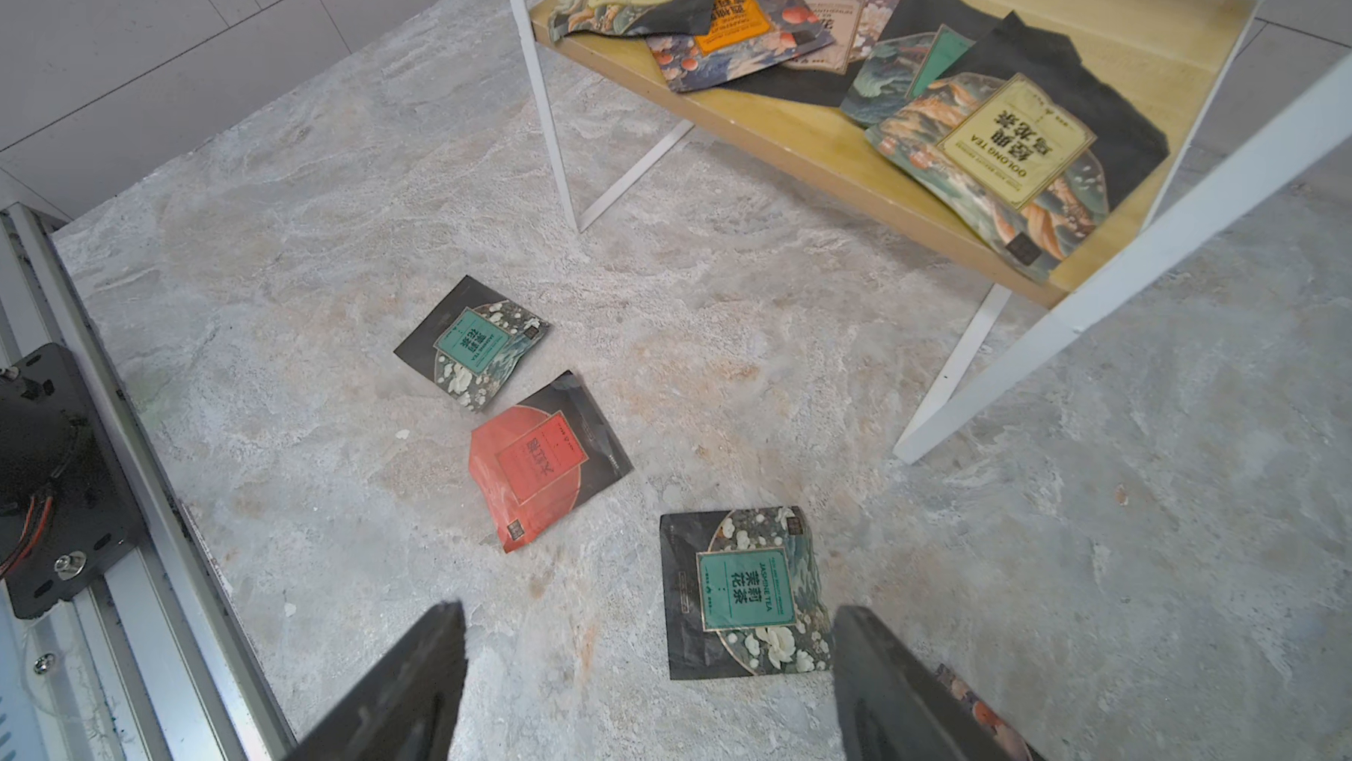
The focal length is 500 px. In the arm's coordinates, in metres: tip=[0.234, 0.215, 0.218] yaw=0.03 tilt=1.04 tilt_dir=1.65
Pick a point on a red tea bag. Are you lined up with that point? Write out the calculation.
Red tea bag: at (542, 463)
Spot straight below the gripper: (681, 665)
Gap right in the picture ~ -0.086 m
Gap up in the picture ~ 0.103 m
Picture right, in the arm's axes = (cos(yaw), sin(yaw)) = (cos(0.03), sin(0.03)) = (1.000, 0.030)
Picture up, in the arm's axes = (-sin(yaw), cos(yaw)) = (-0.030, 1.000)
Move = gap right * picture right + gap up * picture up = -0.086 * (1.000, 0.030) + 0.103 * (-0.030, 1.000) = (-0.089, 0.100) m
Goal = tip + move = (0.234, 0.215) + (-0.089, 0.100) = (0.145, 0.315) m
Distance to move = sqrt((-0.089)**2 + 0.100**2) = 0.134 m
Lined up (within 0.02 m)? 0.134 >= 0.02, so no
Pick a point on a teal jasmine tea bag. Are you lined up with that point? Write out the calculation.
Teal jasmine tea bag: at (744, 590)
Spot straight below the gripper: (681, 665)
Gap right in the picture ~ 0.036 m
Gap up in the picture ~ 0.033 m
Picture right, in the arm's axes = (cos(yaw), sin(yaw)) = (cos(0.03), sin(0.03)) = (1.000, 0.030)
Picture up, in the arm's axes = (-sin(yaw), cos(yaw)) = (-0.030, 1.000)
Move = gap right * picture right + gap up * picture up = 0.036 * (1.000, 0.030) + 0.033 * (-0.030, 1.000) = (0.035, 0.034) m
Goal = tip + move = (0.234, 0.215) + (0.035, 0.034) = (0.269, 0.249) m
Distance to move = sqrt(0.035**2 + 0.034**2) = 0.049 m
Lined up (within 0.02 m)? 0.049 >= 0.02, so no
